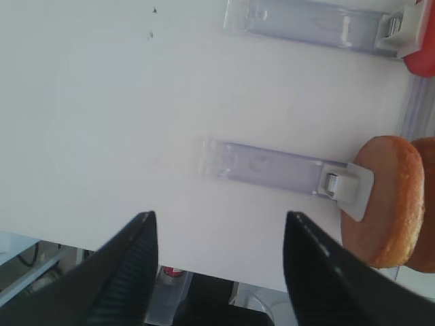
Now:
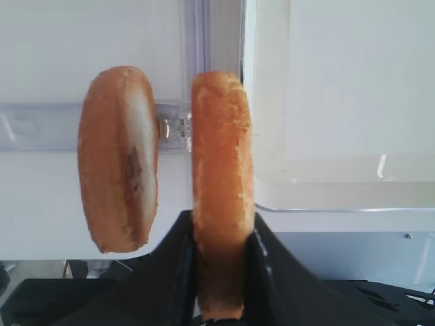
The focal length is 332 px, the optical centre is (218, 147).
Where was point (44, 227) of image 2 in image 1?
[240, 250]
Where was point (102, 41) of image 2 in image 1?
[342, 116]
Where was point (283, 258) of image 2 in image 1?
on the gripper
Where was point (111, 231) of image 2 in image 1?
[404, 244]
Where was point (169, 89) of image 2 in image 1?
hidden
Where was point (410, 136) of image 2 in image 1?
out of view
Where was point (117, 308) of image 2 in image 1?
on the gripper
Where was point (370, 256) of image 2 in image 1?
out of view
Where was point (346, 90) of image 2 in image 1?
out of view
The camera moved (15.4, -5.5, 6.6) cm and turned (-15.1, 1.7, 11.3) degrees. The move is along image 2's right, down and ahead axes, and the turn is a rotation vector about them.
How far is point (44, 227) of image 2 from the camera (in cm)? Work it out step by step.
Match in image 1: (240, 250)
Lens distortion: small
Corrected for the turn = (240, 250) rotated by (15.1, -1.7, -11.3) degrees = (240, 155)
Shift in x = 240 - 44 = 196 px
Pixels from centre = 240 - 218 = 22 px
Depth = (focal length * move right - pixels from centre * move ahead) / shift = (332 * 15.4 - 22 * 6.6) / 196 = (5112.8 - 145.2) / 196 = 4967.6 / 196 = 25.3 cm
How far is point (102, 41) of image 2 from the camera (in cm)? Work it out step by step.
Match in image 1: (342, 116)
Lens distortion: small
Corrected for the turn = (342, 116) rotated by (15.1, -1.7, -11.3) degrees = (321, 0)
Shift in x = 321 - 102 = 219 px
Pixels from centre = 321 - 218 = 103 px
Depth = (focal length * move right - pixels from centre * move ahead) / shift = (332 * 15.4 - 103 * 6.6) / 219 = (5112.8 - 679.8) / 219 = 4433 / 219 = 20.2 cm
